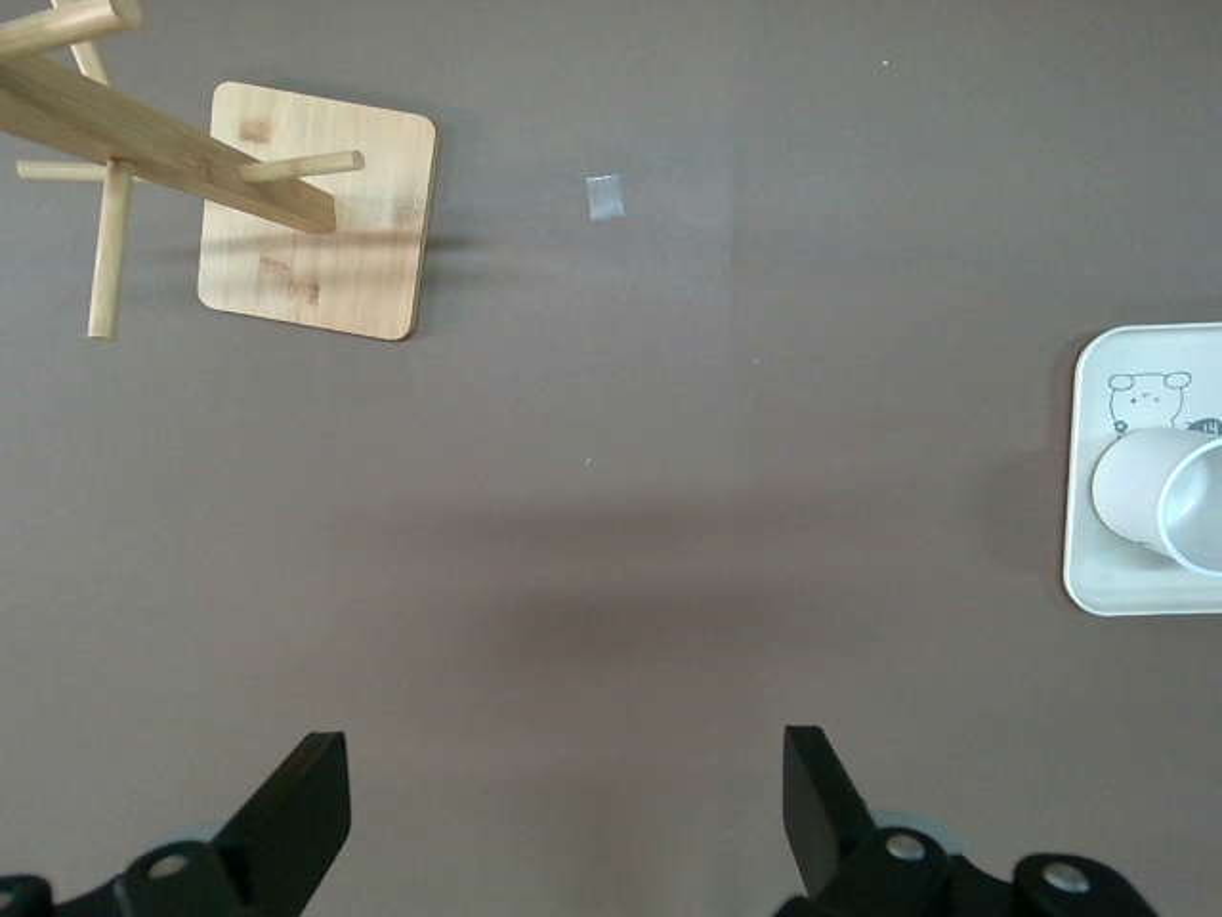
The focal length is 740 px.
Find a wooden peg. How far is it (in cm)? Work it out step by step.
Position in the image: (117, 195)
Edges: (100, 339), (121, 161)
Apparent size = sqrt((121 - 100)^2 + (339 - 161)^2) = 179 px
True size ≈ 7.9 cm
Depth = focal length * true size / apparent size = 740 * 7.9 / 179 = 32.7 cm
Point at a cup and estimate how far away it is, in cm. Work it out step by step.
Position in the image: (1156, 486)
Edges: (1157, 428), (1157, 551)
Apparent size = 551 - 428 = 123 px
True size ≈ 9.0 cm
Depth = focal length * true size / apparent size = 740 * 9.0 / 123 = 54.1 cm
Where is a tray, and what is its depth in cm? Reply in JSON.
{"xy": [1142, 373], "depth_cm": 54.2}
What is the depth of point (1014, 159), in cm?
52.3
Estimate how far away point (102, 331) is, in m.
0.31
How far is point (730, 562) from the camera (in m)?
0.57
